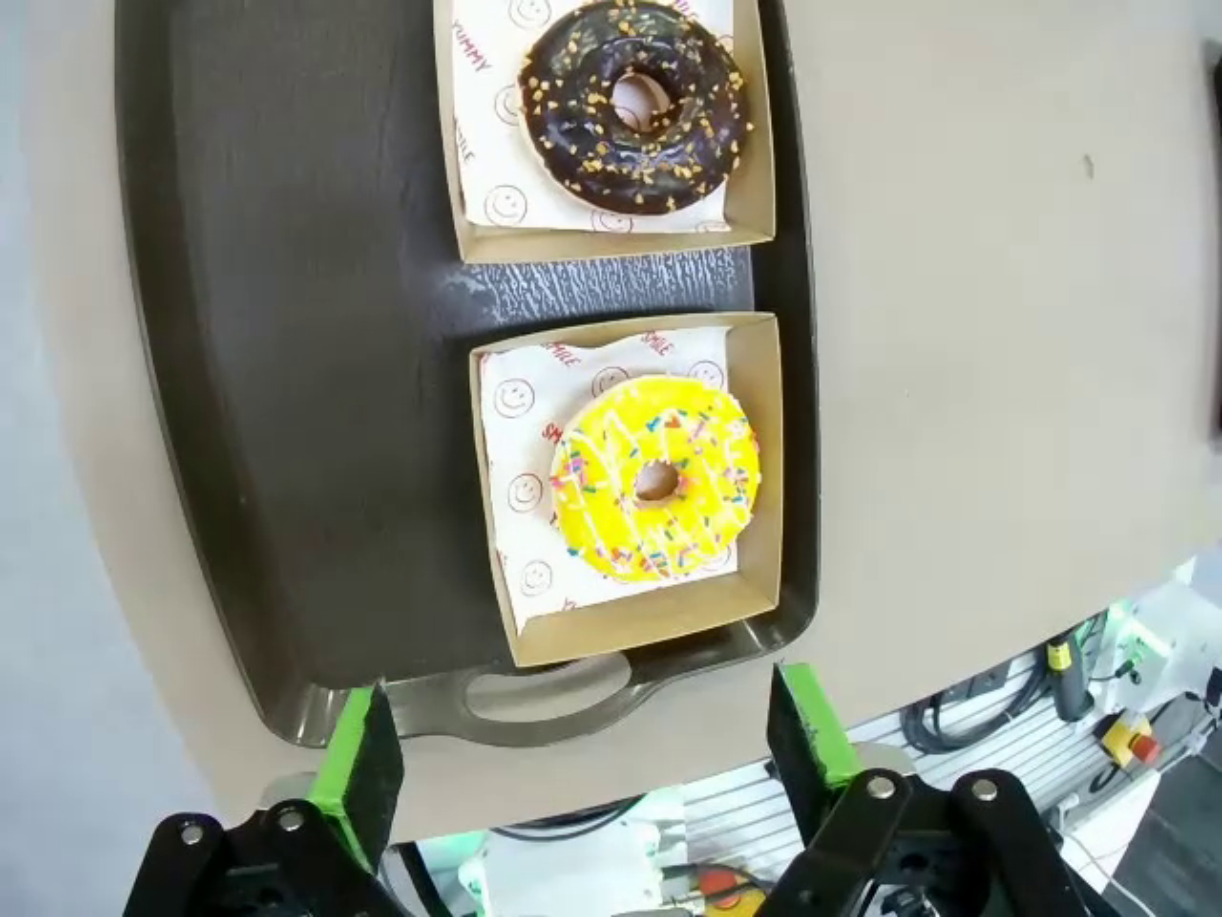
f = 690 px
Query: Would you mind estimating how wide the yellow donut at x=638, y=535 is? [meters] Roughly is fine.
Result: 0.09 metres
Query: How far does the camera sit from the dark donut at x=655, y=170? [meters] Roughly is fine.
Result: 0.25 metres
